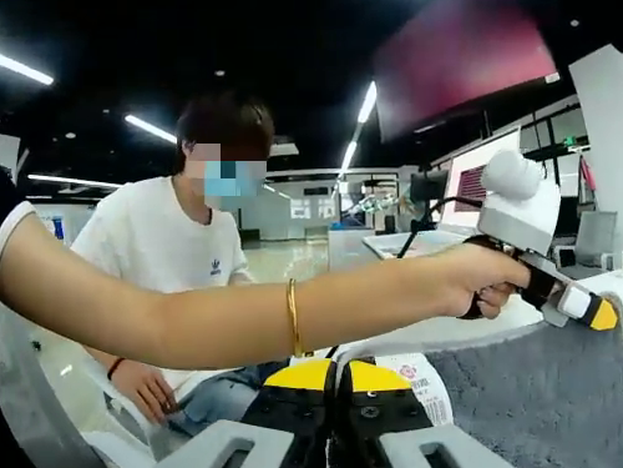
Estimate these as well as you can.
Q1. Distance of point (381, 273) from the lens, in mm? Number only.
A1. 185

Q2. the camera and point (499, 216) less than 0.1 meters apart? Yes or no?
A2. No

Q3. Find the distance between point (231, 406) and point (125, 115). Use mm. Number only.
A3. 4137

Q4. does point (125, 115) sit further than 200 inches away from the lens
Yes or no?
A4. No

